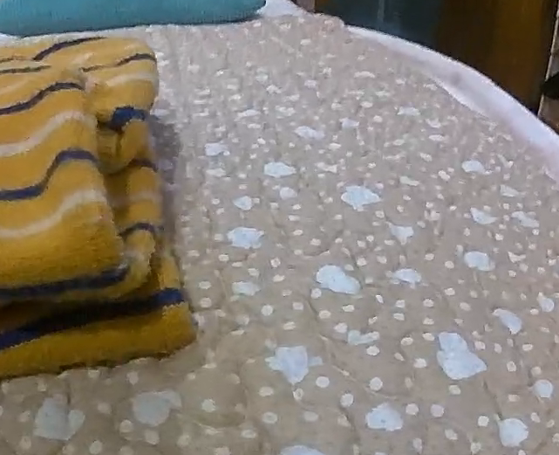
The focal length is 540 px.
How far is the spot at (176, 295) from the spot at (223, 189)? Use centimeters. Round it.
about 10 cm

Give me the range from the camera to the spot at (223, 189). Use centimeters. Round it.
about 24 cm

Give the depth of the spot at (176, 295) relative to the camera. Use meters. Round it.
about 0.14 m

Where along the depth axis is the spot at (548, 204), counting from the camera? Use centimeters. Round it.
about 26 cm

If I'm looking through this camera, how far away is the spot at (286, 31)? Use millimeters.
about 644 mm

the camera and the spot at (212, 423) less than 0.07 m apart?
no

